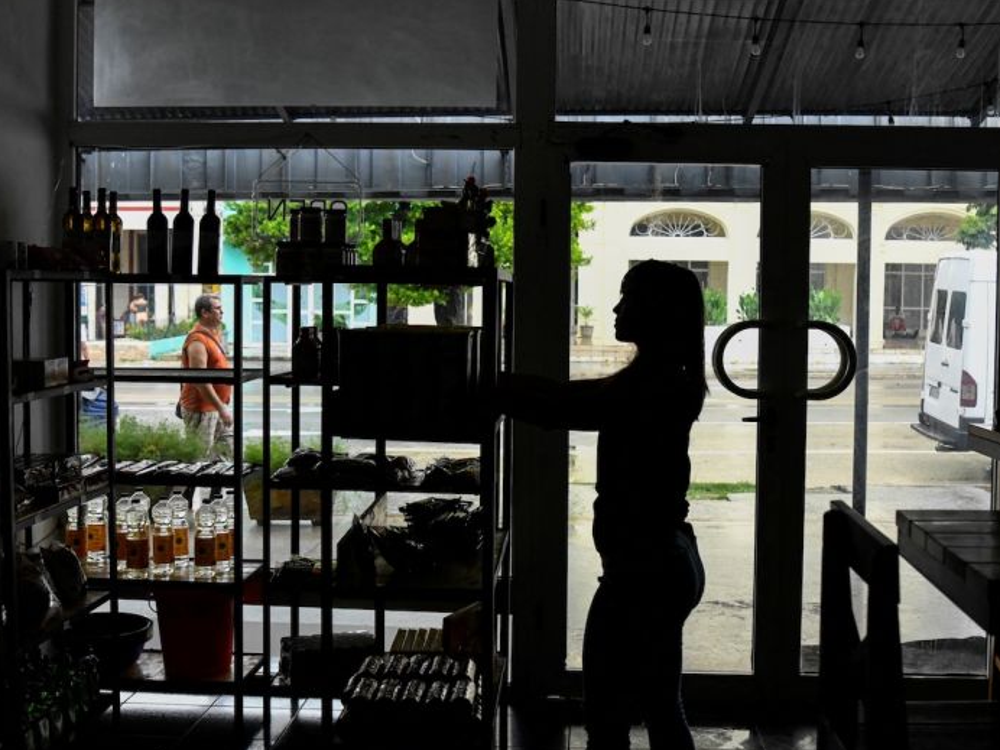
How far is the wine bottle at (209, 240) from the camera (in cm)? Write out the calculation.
Edge pixels: (211, 190), (208, 280)
Real span ≈ 34.2 cm
Span in the image = √((211 − 208)² + (280 − 190)²) = 90 px
Focal length ≈ 1080 px
Depth = focal length × real span ÷ span in the image = 1080 × 34.2 ÷ 90 = 410.4 cm
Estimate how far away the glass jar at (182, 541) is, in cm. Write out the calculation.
Edge pixels: (180, 492), (182, 580)
Real span ≈ 34.7 cm
Span in the image = √((182 − 180)² + (580 − 492)²) = 88 px
Depth = focal length × real span ÷ span in the image = 1080 × 34.7 ÷ 88 = 425.9 cm
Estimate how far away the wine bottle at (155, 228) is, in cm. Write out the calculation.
Edge pixels: (157, 188), (156, 279)
Real span ≈ 34.8 cm
Span in the image = √((157 − 156)² + (279 − 188)²) = 91 px
Depth = focal length × real span ÷ span in the image = 1080 × 34.8 ÷ 91 = 413.0 cm
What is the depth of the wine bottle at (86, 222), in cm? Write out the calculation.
Edge pixels: (88, 191), (87, 263)
Real span ≈ 27.9 cm
Span in the image = √((88 − 87)² + (263 − 191)²) = 72 px
Depth = focal length × real span ÷ span in the image = 1080 × 27.9 ÷ 72 = 418.5 cm
